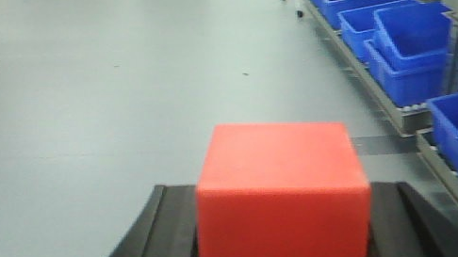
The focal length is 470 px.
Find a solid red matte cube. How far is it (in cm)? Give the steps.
Position in the image: (283, 189)
Opposite edges: (198, 227), (367, 223)
Size in pixels = sqrt((367 - 198)^2 + (227 - 223)^2) = 169 px
Physical size ≈ 3.3 cm
Distance = focal length * physical size / size in pixels = 470 * 3.3 / 169 = 9.2 cm
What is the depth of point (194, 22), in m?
3.342
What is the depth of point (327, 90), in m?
2.394
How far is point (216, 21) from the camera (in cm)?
336.6
